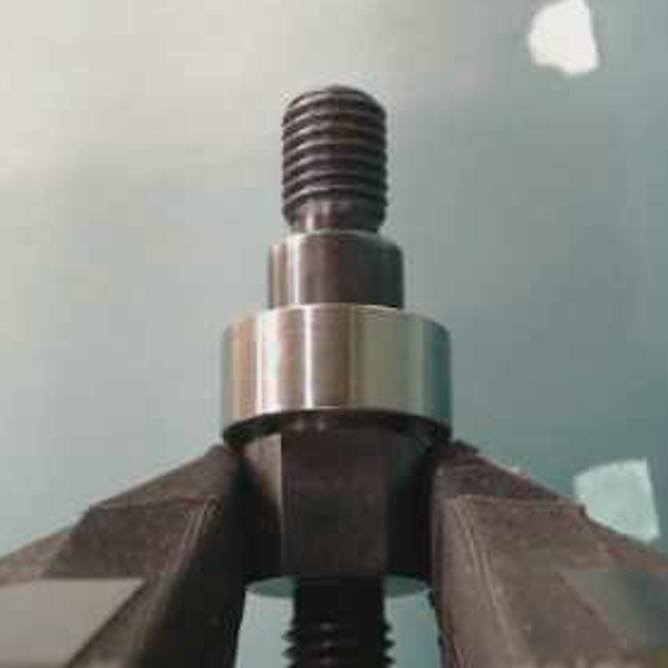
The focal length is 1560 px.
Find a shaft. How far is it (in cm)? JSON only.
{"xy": [330, 169], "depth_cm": 16.2}
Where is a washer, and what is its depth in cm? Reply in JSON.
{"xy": [330, 371], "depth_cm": 15.5}
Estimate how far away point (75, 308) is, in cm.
26.1
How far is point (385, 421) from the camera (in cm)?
15.6
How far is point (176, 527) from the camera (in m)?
0.116
